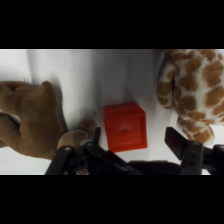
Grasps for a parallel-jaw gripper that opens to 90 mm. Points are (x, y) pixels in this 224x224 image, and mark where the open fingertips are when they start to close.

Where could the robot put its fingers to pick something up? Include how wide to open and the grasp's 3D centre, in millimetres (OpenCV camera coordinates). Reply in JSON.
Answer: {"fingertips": [[99, 128], [147, 121]], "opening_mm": 80, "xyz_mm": [18, 19, 198]}

